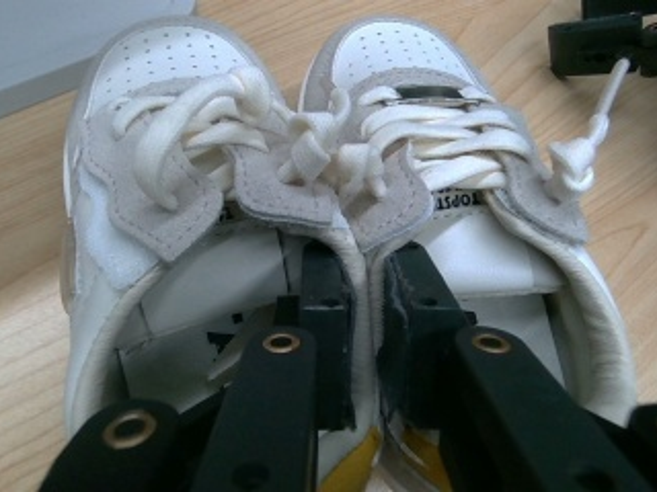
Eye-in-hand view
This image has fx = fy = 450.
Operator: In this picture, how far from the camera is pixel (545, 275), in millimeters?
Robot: 99
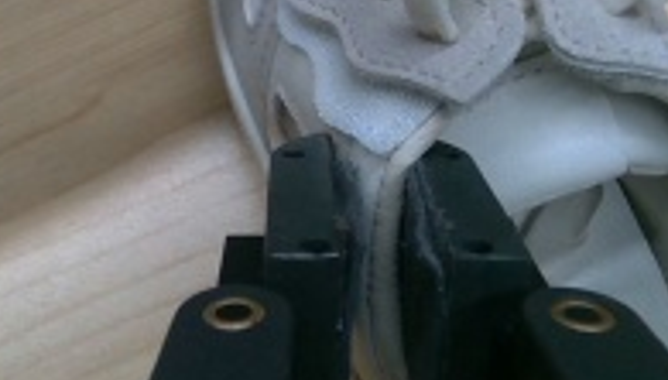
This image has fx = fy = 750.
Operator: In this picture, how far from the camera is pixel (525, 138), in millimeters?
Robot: 101
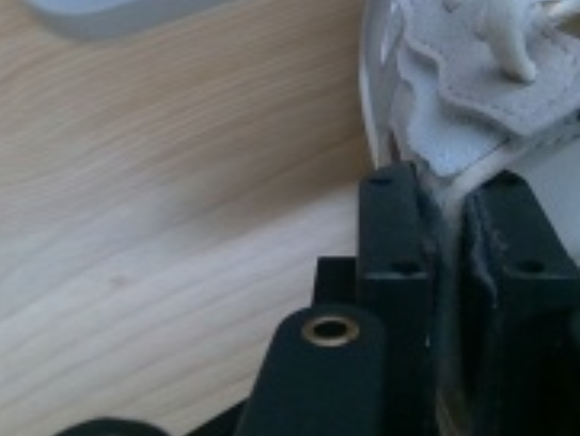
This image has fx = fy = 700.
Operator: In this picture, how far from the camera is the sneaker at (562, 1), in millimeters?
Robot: 103
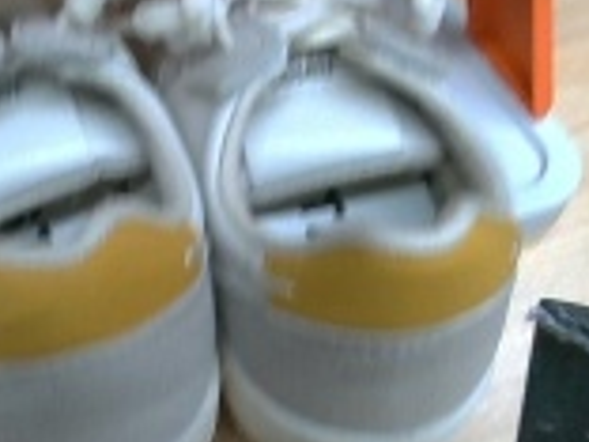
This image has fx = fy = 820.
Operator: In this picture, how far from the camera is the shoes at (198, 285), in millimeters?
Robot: 140
